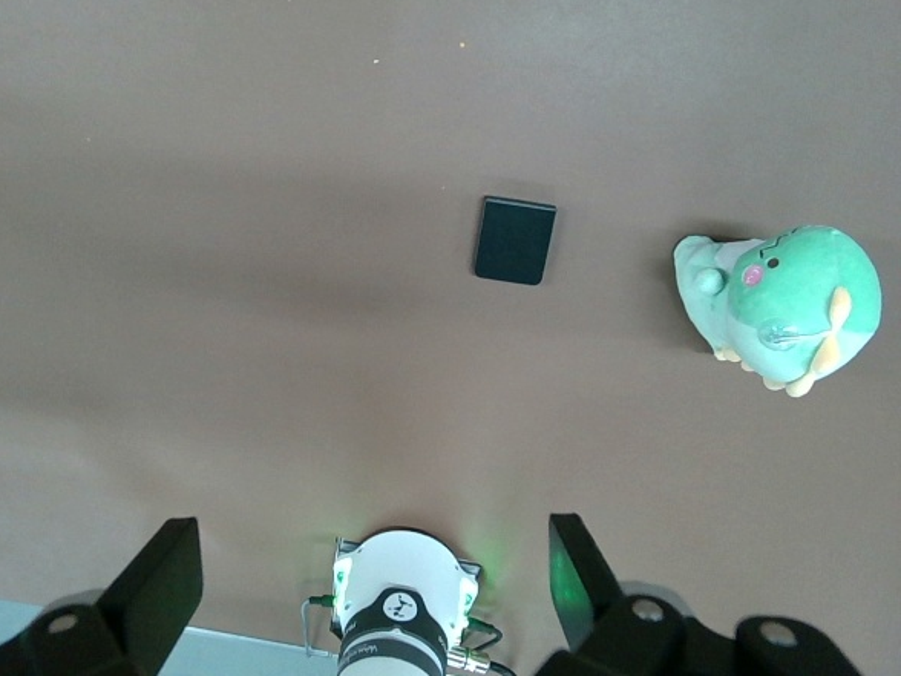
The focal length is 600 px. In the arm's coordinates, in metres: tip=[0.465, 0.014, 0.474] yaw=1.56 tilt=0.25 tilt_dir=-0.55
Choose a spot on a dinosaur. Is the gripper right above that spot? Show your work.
Dinosaur: at (777, 310)
Spot straight below the gripper: (457, 219)
Error right in the picture ≈ 0.250 m
Error up in the picture ≈ -0.037 m
Picture right, in the arm's axes = (cos(yaw), sin(yaw)) = (cos(1.56), sin(1.56)) = (0.011, 1.000)
Picture up, in the arm's axes = (-sin(yaw), cos(yaw)) = (-1.000, 0.011)
Move = error right × picture right + error up × picture up = 0.250 × (0.011, 1.000) + (-0.037) × (-1.000, 0.011) = (0.040, 0.250) m
Target = tip + move = (0.465, 0.014) + (0.040, 0.250) = (0.505, 0.264) m
Length of the move = √(0.040² + 0.250²) = 0.253 m
Lined up (within 0.02 m)? 0.253 ≥ 0.02, so no
